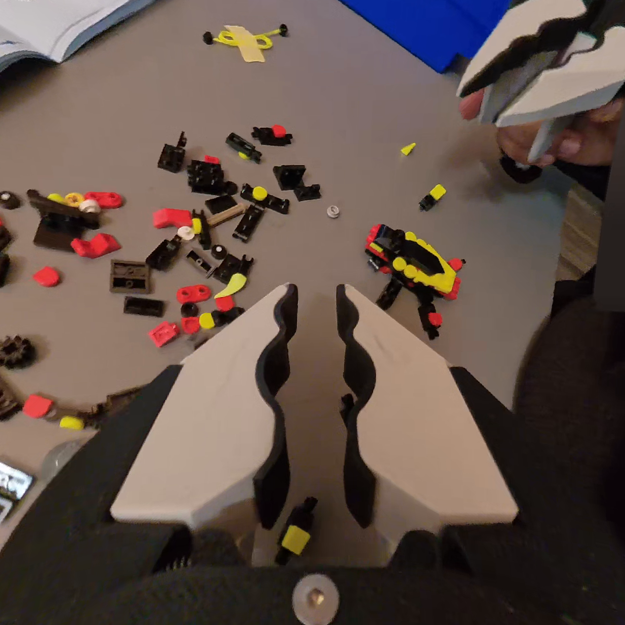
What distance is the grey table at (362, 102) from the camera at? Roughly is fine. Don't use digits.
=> Thirty-two centimetres
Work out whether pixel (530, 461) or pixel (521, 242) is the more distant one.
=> Pixel (521, 242)
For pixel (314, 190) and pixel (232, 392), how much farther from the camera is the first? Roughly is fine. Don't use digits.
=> Sixteen centimetres
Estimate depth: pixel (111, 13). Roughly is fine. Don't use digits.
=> Twenty-four centimetres
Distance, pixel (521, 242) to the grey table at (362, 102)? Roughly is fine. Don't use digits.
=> Seventeen centimetres
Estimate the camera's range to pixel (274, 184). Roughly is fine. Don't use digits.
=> Twenty-five centimetres
